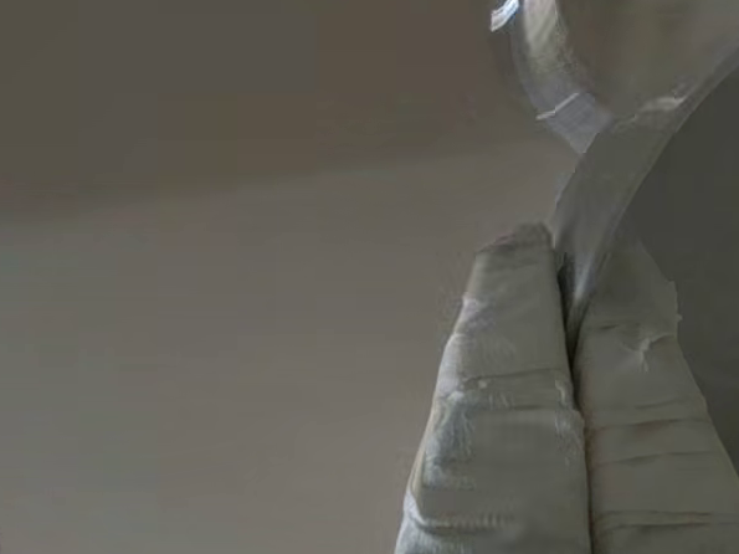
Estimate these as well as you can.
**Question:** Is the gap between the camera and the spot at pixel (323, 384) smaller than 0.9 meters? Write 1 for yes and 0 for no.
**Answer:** 1

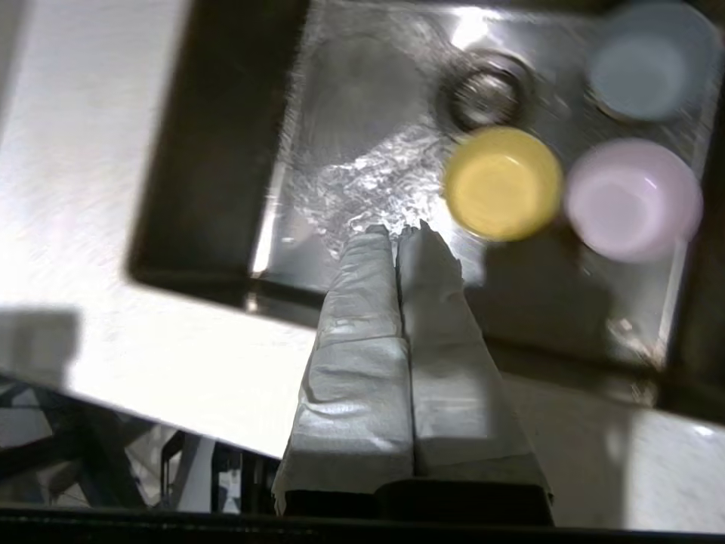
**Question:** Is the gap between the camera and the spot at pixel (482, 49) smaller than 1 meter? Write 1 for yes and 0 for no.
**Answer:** 1

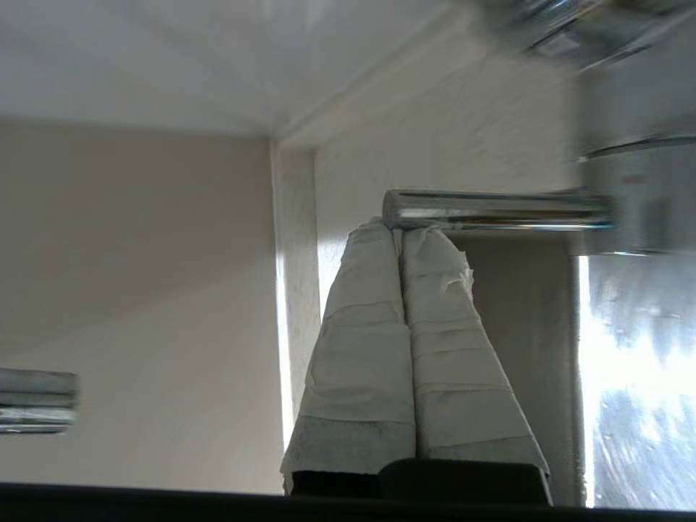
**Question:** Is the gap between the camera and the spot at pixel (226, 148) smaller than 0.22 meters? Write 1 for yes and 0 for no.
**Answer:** 0

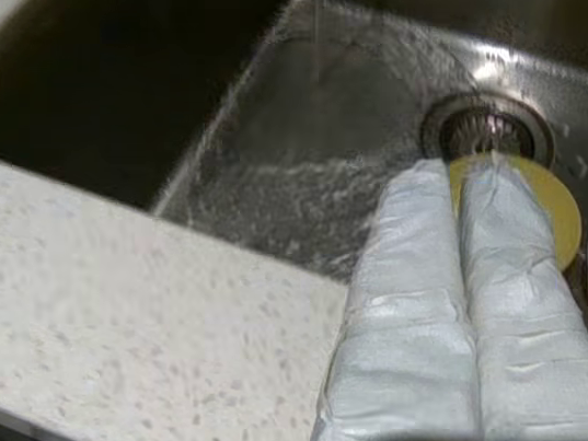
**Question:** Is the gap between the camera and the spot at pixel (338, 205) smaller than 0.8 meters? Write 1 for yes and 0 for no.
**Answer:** 1

